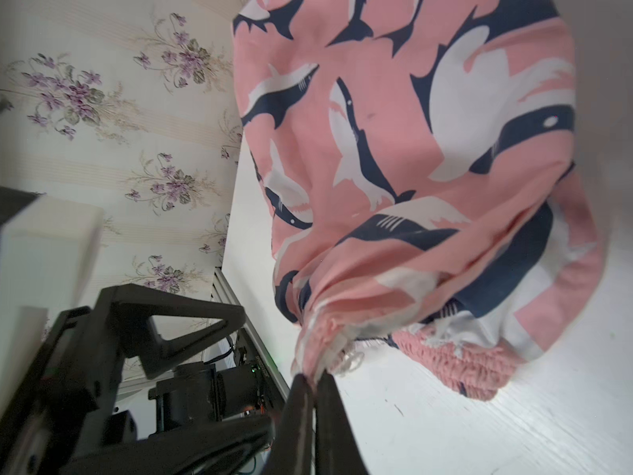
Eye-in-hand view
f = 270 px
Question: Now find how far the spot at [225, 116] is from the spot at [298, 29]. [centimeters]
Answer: 32.6cm

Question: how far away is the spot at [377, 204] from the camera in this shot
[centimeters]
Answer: 21.0cm

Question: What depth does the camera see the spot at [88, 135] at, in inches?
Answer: 17.4in

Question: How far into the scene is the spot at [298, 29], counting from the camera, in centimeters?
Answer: 26.6cm

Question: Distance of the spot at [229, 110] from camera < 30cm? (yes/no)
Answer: no

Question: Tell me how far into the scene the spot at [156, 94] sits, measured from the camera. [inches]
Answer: 18.4in

